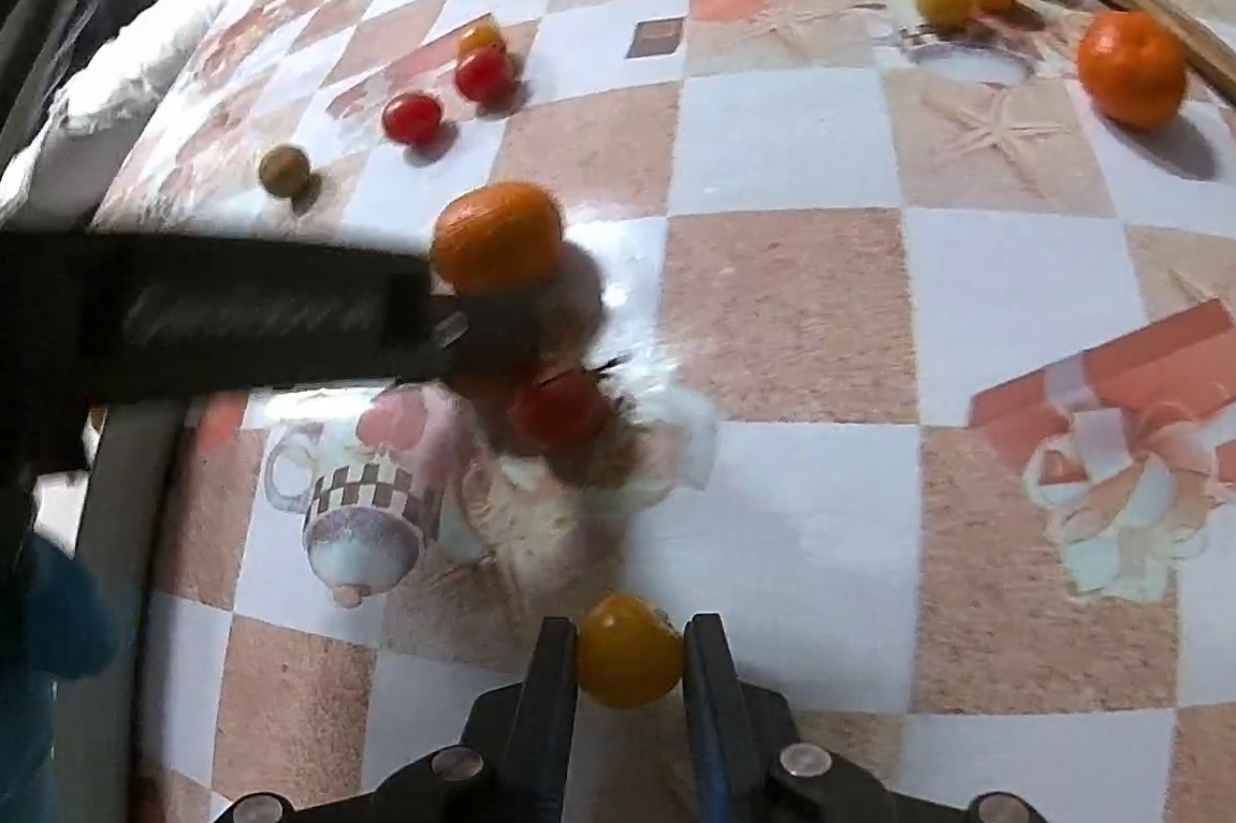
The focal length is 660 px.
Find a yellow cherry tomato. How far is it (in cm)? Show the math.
Location: (627, 647)
Edges: (629, 594), (629, 707)
Size in pixels = 707 − 594 = 113 px
Real size ≈ 2.1 cm
Distance = focal length × real size ÷ size in pixels = 660 × 2.1 ÷ 113 = 12.3 cm
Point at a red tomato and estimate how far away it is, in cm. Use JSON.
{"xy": [412, 119], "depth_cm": 21.3}
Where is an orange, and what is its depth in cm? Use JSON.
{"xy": [495, 235], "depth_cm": 15.7}
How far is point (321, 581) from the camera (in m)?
0.176
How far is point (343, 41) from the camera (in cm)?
29.1
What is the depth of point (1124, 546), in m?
0.115
